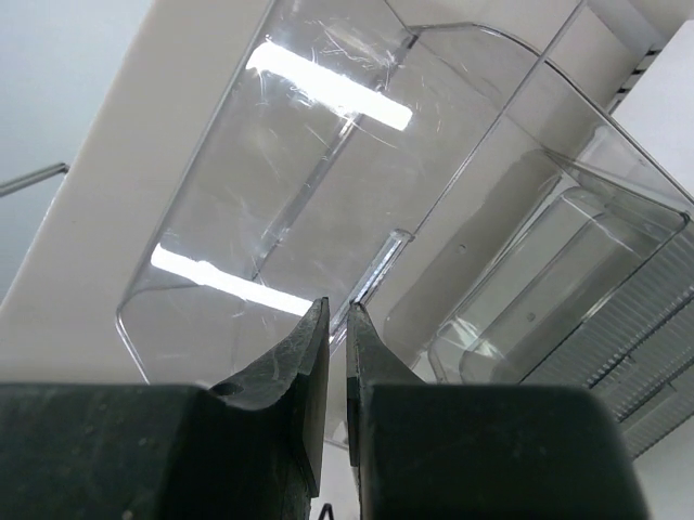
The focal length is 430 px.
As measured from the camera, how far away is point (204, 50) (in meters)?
0.51

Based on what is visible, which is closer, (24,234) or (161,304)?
(161,304)

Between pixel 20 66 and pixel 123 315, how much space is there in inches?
59.29

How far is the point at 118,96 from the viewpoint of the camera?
51.3 cm

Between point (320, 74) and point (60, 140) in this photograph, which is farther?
point (60, 140)

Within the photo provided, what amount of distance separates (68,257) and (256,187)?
0.27 metres

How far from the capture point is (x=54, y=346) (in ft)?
1.95

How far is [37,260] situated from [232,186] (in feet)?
0.89

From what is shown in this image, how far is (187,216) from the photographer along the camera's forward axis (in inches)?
22.57

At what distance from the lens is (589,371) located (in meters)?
0.27

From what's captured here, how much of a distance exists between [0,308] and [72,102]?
133.0cm

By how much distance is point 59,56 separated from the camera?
1519 millimetres

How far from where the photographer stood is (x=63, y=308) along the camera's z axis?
0.58 metres

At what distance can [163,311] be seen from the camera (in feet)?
1.96

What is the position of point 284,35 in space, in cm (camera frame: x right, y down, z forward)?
(-9.0, -27.6, 52.6)

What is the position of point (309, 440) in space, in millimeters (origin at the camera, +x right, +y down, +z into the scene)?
(-8, 31, 72)

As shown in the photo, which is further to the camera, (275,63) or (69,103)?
(69,103)
